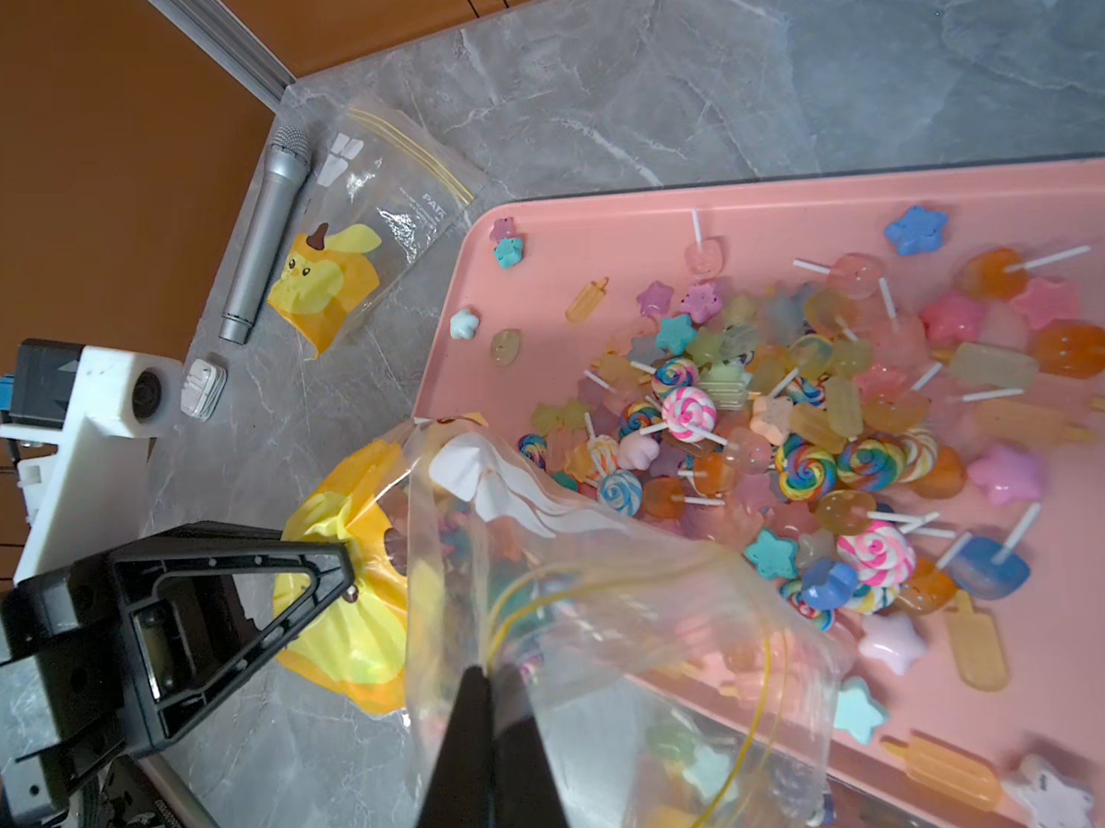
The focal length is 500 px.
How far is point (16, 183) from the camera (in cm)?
51.1
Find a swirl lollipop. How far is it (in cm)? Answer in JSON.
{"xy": [804, 463], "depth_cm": 24.1}
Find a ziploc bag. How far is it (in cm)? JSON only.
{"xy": [390, 188], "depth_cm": 43.7}
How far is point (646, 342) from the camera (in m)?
0.311
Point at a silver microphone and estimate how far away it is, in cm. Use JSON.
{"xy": [285, 157], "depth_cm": 55.3}
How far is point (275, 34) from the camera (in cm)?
64.8
